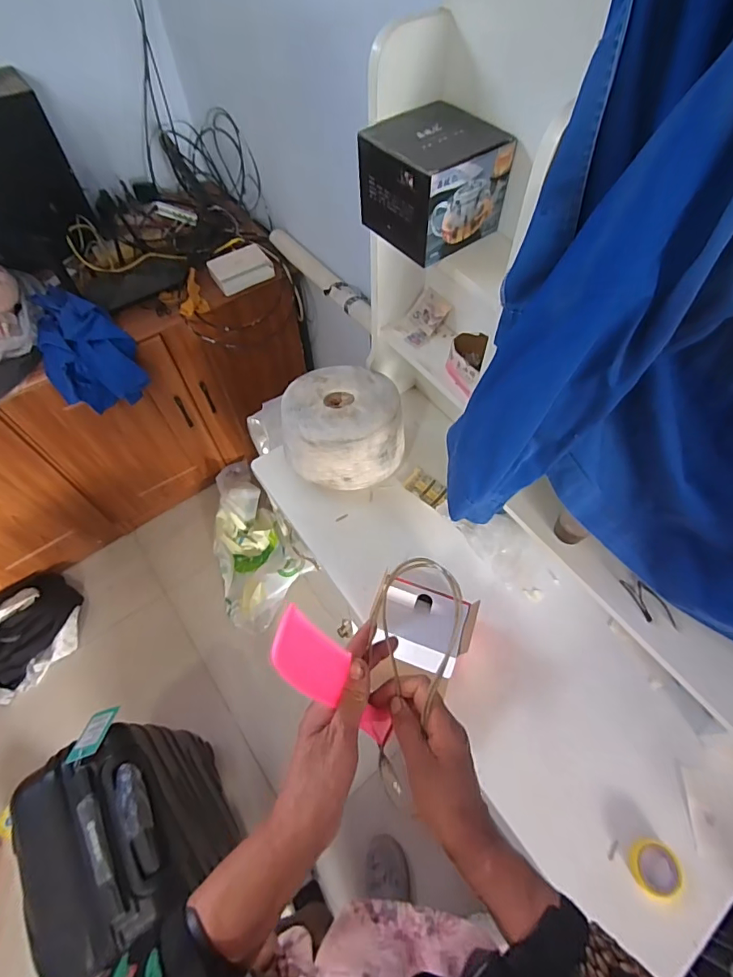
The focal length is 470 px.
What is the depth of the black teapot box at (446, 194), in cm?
56.7
